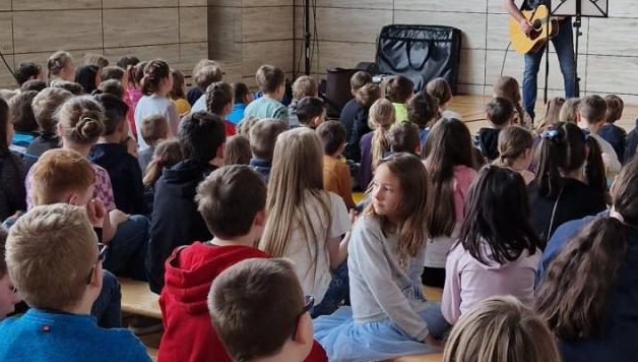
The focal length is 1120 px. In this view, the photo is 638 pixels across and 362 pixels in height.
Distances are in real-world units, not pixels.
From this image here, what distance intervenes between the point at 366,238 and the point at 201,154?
106 centimetres

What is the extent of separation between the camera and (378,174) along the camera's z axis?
343cm

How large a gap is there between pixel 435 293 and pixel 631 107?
802 cm

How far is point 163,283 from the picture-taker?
13.0 ft

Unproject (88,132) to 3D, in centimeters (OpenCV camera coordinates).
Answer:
(-89, -19, 440)

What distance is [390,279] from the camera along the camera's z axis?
11.2 ft

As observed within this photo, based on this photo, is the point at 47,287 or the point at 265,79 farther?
the point at 265,79

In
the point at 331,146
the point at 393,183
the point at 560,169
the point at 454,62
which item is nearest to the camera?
the point at 393,183

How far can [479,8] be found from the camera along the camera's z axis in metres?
12.6

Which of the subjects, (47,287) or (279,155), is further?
(279,155)

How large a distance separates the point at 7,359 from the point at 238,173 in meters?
0.98

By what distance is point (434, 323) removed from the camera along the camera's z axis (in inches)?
140

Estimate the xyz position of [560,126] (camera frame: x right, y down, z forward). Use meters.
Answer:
(0.88, -0.20, 4.04)

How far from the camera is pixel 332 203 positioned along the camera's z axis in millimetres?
3848

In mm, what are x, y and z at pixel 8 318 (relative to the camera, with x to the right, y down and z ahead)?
(-616, 275, 2257)

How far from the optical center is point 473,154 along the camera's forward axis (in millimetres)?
4435

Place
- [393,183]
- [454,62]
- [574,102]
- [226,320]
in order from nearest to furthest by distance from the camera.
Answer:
1. [226,320]
2. [393,183]
3. [574,102]
4. [454,62]

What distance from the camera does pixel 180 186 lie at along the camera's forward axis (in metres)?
4.09

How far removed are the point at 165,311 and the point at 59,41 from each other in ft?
27.9

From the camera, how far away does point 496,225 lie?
3.28 meters

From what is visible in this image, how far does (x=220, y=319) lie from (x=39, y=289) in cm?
39

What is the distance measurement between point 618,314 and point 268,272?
4.17 ft

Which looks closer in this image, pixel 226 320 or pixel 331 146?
pixel 226 320
